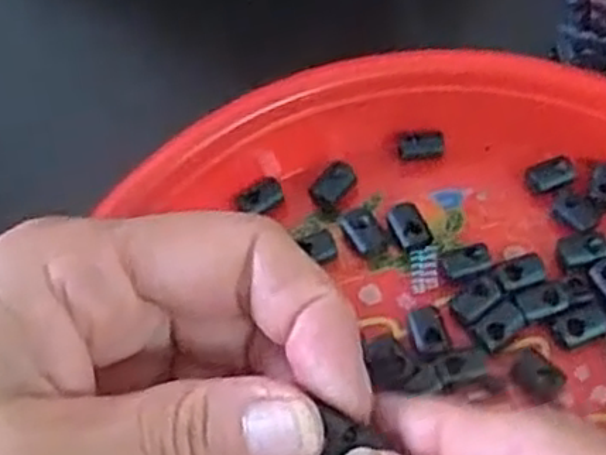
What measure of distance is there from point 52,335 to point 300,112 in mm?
133

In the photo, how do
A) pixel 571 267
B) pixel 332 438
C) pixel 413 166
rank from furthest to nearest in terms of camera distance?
1. pixel 413 166
2. pixel 571 267
3. pixel 332 438

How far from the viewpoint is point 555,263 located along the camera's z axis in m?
0.272

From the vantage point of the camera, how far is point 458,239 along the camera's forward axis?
280 mm

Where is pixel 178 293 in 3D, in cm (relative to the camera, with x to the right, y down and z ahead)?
(-2.5, 1.3, 18.6)

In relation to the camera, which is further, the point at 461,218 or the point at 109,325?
the point at 461,218

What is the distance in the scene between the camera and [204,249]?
18.3cm

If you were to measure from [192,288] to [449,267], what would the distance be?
110 mm

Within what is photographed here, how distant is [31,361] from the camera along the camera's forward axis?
17.6 centimetres

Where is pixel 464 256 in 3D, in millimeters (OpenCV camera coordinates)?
(49, 9, 273)

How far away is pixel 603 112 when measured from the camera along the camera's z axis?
0.284 meters

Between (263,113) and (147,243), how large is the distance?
10.8 cm

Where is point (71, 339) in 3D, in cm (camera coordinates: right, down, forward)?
(-4.4, 2.2, 17.8)

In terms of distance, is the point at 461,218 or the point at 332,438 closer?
the point at 332,438

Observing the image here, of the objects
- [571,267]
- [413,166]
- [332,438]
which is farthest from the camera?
[413,166]

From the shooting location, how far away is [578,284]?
266mm

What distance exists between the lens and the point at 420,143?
0.295m

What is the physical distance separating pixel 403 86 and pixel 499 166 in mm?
41

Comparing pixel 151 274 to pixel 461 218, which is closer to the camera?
pixel 151 274

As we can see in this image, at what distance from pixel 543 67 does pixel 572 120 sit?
0.020 meters

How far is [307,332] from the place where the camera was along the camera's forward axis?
17.8cm

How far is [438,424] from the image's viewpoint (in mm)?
166
